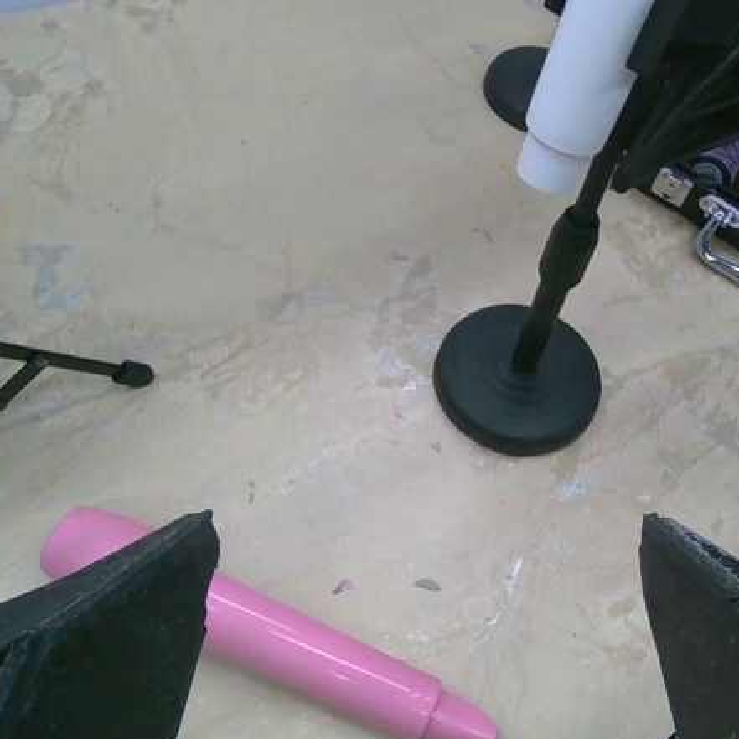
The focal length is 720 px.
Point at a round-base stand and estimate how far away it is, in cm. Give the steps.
Location: (521, 411)
Endpoints: (440, 350), (595, 413)
Size in the image = sqrt((595 - 440)^2 + (413 - 350)^2) = 167 px
Physical size ≈ 10.9 cm
Distance = focal length * physical size / size in the image = 720 * 10.9 / 167 = 47.0 cm
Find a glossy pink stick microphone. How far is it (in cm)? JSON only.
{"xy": [265, 635], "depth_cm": 34.1}
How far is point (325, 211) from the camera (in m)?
0.526
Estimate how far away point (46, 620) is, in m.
0.088
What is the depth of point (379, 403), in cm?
45.5
